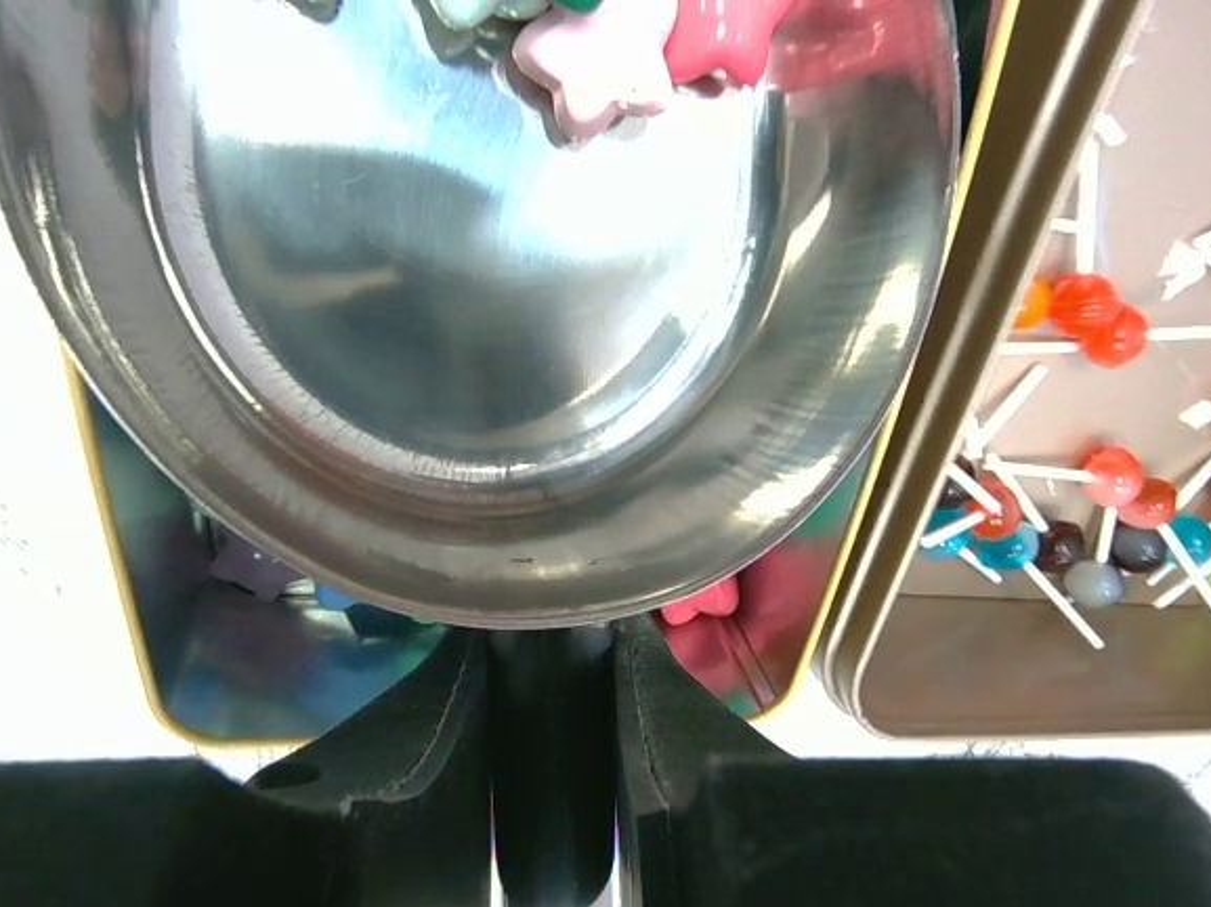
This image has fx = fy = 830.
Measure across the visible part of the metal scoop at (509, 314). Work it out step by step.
Actual size: about 10.7 cm
Edge pixels: (51, 314), (926, 314)
Apparent size = 926 - 51 = 875 px
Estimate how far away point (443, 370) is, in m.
0.12
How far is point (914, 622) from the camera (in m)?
0.23
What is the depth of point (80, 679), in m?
0.19
